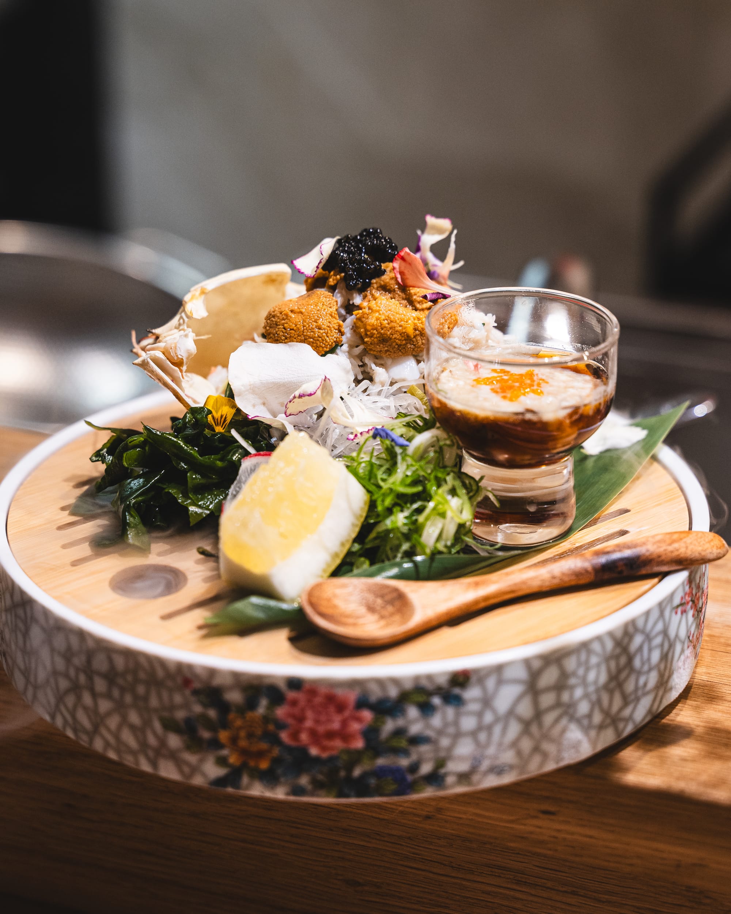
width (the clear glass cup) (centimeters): 6
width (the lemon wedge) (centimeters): 3
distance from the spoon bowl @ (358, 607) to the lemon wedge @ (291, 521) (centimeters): 3
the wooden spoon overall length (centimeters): 12
